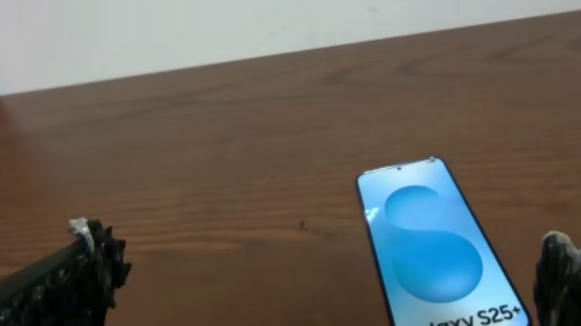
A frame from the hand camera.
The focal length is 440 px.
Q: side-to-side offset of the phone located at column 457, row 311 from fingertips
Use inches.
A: right: 2.8 inches
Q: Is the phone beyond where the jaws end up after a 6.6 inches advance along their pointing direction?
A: no
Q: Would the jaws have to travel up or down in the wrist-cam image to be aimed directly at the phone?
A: down
